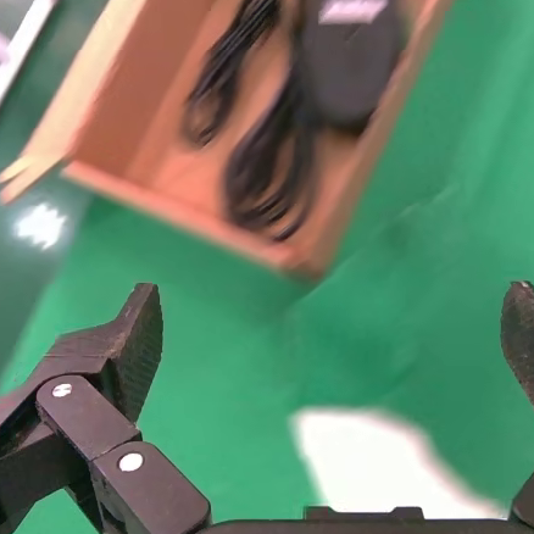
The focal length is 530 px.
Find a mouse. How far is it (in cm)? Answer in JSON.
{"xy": [349, 45], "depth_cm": 32.7}
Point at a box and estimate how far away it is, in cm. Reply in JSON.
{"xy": [146, 154], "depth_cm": 37.4}
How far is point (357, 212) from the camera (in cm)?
32.1
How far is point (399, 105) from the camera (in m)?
0.32
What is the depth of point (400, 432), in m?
0.29
